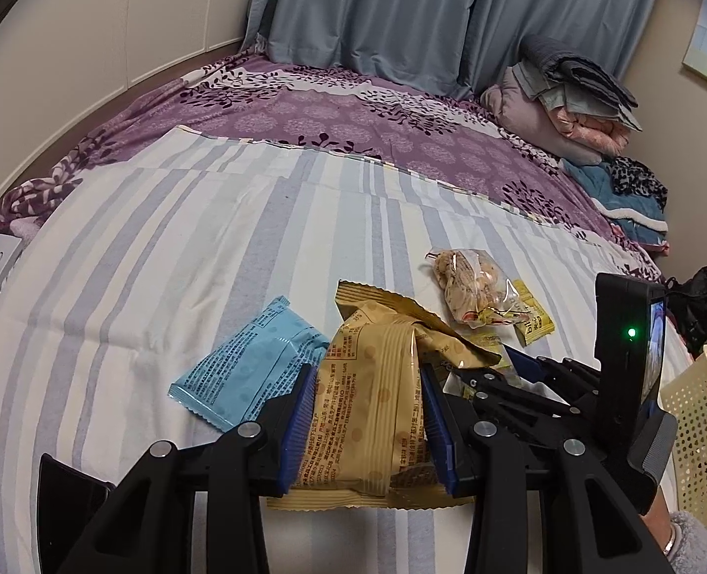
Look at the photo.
more distant of pixel (372, 277) / pixel (439, 185)	pixel (439, 185)
more distant of pixel (138, 292) / pixel (296, 531)	pixel (138, 292)
more distant of pixel (297, 426) / pixel (271, 57)	pixel (271, 57)
pixel (433, 502) distance to camera (centimetres)	8.3
pixel (297, 426) to pixel (372, 277) dist (centimetres)	21.2
estimated 3D distance, pixel (138, 292) to pixel (271, 57) (centimetres)	128.2
Euclidean distance pixel (433, 502) to pixel (296, 531) (centimetres)	10.8
